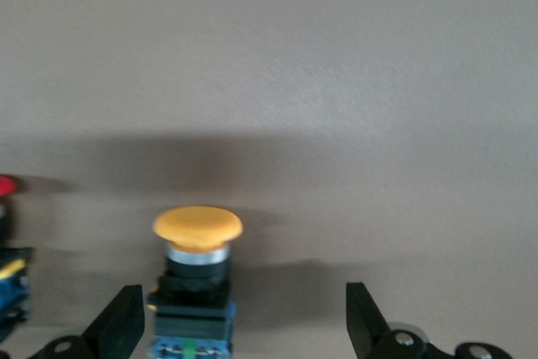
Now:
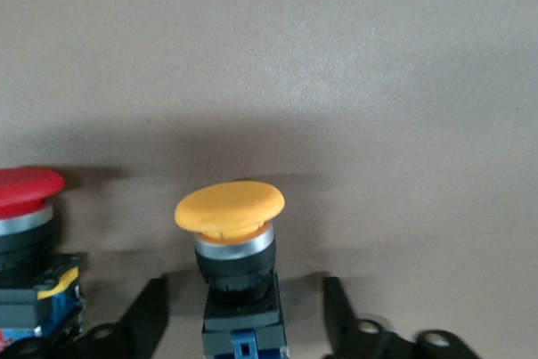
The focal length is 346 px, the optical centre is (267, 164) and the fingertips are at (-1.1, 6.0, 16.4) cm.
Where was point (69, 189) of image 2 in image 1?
[20, 192]
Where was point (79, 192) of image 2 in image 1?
[30, 196]
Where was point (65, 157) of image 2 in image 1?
[18, 165]
